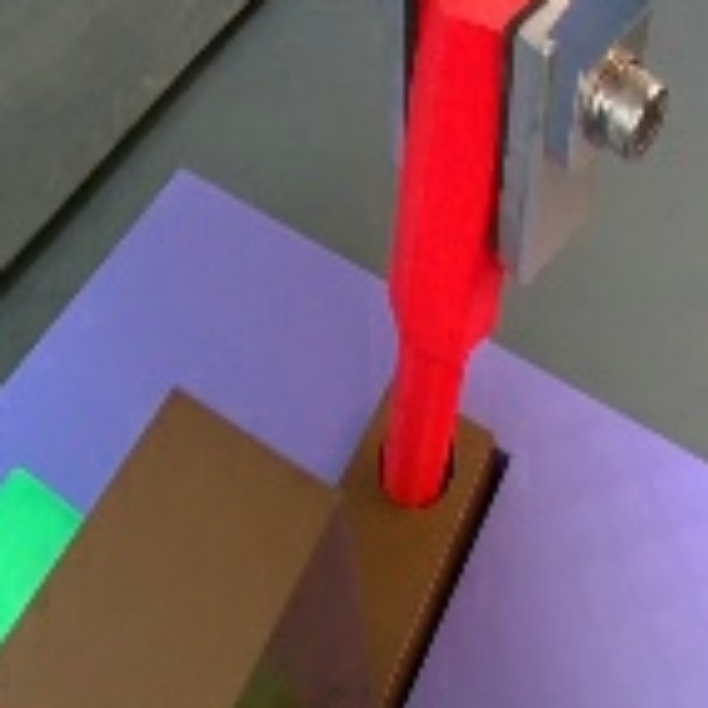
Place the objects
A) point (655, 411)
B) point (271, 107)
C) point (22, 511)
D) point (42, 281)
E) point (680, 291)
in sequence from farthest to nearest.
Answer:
point (271, 107) → point (42, 281) → point (680, 291) → point (655, 411) → point (22, 511)

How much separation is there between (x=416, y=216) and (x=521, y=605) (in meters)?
0.08

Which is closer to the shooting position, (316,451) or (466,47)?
(466,47)

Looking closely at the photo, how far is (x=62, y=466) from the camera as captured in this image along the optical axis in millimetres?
213

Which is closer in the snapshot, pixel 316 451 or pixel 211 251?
pixel 316 451

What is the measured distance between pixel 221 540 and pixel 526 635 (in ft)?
0.31

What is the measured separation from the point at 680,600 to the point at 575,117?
0.354 ft

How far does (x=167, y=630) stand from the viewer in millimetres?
104

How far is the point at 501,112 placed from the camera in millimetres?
122

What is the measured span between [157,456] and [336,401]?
0.10 meters

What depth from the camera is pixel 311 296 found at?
0.23 meters

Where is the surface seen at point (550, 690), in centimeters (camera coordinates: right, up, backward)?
(4.4, -5.7, -17.3)

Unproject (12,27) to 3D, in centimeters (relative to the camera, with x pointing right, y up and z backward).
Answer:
(-13.6, 9.9, -32.5)

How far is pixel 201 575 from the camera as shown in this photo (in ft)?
0.35

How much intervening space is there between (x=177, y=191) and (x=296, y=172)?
0.293ft

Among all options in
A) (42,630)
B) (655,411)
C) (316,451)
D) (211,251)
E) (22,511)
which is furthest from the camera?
(655,411)

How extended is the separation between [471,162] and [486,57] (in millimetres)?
14

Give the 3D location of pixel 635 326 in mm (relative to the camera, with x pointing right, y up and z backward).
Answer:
(106, 8, -284)

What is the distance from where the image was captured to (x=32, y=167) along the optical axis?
0.33 metres

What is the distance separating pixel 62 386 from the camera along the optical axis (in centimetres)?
22.6

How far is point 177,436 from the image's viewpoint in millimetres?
117

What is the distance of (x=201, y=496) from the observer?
11.3 centimetres

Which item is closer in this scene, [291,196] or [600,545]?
[600,545]
